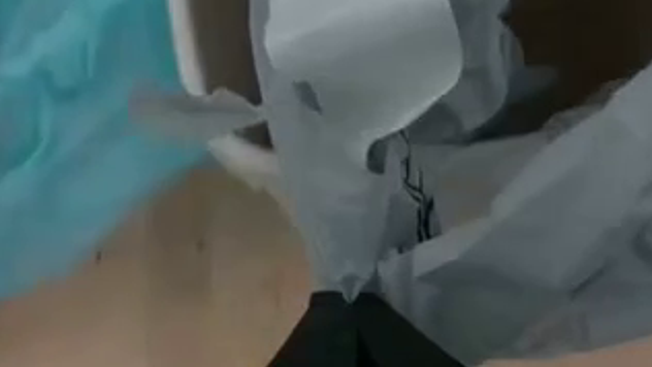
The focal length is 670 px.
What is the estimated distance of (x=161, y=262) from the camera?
1.431 ft

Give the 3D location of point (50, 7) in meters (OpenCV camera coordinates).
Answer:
(-0.133, -0.085, 0.320)

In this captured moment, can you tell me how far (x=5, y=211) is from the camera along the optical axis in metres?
0.33

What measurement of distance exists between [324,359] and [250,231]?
363mm

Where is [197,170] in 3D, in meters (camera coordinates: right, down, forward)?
(-0.089, -0.009, 0.456)

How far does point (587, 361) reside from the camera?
0.39 metres

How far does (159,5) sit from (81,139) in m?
0.07

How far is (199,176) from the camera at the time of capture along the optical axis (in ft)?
1.49

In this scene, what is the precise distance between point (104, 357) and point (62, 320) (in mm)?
39

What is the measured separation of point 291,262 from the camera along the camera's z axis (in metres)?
0.43

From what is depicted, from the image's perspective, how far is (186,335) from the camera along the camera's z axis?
1.372 ft

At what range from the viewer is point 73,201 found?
32.6cm

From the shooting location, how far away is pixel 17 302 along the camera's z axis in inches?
17.18

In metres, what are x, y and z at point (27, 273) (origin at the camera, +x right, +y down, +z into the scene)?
(-0.159, 0.048, 0.348)

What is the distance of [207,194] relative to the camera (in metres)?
0.45
